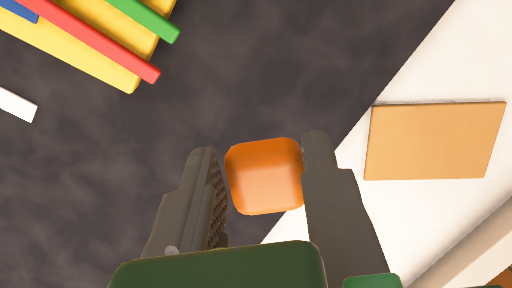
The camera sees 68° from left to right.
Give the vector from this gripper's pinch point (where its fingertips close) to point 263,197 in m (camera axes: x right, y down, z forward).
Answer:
(0.000, 0.013, 0.006)

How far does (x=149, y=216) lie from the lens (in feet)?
1.418

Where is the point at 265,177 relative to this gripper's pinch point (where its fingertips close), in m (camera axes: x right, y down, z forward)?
(0.001, 0.004, 0.001)

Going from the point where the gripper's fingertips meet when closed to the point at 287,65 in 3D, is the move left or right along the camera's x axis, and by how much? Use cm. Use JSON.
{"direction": "right", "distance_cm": 2.6}

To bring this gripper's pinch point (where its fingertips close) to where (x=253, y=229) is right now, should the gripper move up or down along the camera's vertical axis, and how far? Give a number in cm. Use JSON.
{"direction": "down", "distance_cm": 8.9}

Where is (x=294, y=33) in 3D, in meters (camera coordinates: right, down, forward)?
(0.033, -0.096, 0.328)

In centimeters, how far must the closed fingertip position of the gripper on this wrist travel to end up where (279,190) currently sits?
1.3

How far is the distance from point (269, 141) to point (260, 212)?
0.033 metres

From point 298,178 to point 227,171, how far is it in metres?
0.030

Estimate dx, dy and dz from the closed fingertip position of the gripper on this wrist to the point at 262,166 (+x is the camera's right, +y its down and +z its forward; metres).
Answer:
(0.000, 0.000, -0.001)

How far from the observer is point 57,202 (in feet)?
1.393

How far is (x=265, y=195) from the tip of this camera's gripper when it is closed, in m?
0.014

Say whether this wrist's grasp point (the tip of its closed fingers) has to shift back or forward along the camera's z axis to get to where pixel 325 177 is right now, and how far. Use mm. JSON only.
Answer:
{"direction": "back", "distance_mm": 39}

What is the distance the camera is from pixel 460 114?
37.3cm

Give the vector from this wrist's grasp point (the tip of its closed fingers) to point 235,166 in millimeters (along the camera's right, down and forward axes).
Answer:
(-11, 0, 0)

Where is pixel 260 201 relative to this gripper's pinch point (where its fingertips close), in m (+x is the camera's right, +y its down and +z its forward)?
(-0.001, 0.015, 0.007)

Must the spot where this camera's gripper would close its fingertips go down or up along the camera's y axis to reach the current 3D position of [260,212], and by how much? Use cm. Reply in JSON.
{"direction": "down", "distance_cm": 2.1}

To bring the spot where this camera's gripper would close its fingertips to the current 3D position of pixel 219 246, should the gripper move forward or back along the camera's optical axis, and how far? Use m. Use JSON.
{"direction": "back", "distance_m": 0.024}

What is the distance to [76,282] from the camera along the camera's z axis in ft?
1.603

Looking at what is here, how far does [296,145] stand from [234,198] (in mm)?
37
